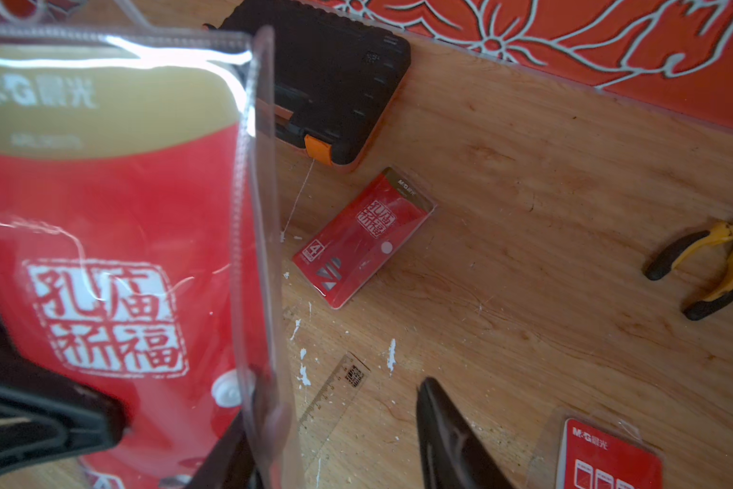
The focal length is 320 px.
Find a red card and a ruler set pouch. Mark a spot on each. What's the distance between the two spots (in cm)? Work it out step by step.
Red card: pixel (611, 473), depth: about 27.2 cm
Ruler set pouch: pixel (95, 158), depth: about 7.0 cm
Offset across the image: about 35.3 cm
Depth offset = 27.2 - 7.0 = 20.2 cm
Distance = sqrt(offset across the image^2 + depth offset^2) = sqrt(35.3^2 + 20.2^2) = 40.7 cm
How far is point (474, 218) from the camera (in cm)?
38.0
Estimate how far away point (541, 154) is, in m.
0.41
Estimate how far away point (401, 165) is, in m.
0.41
